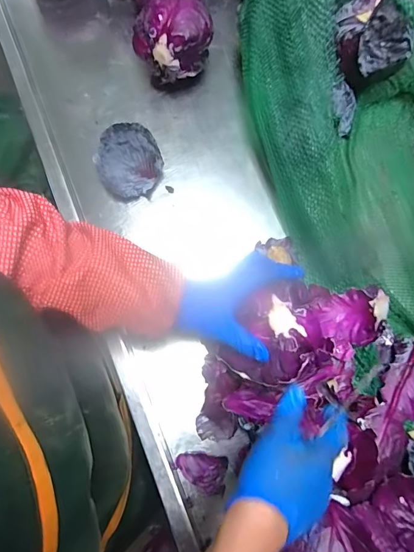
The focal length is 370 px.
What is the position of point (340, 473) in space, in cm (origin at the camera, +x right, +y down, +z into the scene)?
(15.6, 23.0, 44.1)

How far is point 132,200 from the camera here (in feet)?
1.819

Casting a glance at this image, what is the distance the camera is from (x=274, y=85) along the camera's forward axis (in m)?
0.505

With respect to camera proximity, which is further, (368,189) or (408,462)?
(368,189)

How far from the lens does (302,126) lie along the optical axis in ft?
1.604

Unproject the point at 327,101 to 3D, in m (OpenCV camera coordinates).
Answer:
(0.165, -0.239, 0.509)

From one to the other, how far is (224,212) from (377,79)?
31.2 cm

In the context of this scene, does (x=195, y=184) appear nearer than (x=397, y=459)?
No

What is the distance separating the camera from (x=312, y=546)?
18.00 inches

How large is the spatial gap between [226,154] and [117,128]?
6.70 inches

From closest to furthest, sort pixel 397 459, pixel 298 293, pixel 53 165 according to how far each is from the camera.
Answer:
pixel 298 293
pixel 397 459
pixel 53 165

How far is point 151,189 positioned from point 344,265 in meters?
0.297

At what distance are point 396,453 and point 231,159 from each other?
18.09 inches

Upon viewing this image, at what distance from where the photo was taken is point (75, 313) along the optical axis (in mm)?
348

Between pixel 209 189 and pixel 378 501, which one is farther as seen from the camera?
pixel 209 189

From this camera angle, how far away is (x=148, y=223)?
561mm

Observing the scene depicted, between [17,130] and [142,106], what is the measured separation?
927 mm

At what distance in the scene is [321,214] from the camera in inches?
19.77

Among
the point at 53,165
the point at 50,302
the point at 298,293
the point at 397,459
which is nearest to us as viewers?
the point at 50,302

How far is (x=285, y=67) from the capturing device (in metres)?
0.495

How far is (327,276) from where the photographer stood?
0.526 m

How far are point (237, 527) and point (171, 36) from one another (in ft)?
1.916

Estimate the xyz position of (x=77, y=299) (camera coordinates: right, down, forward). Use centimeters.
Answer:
(-12.1, 2.2, 34.3)
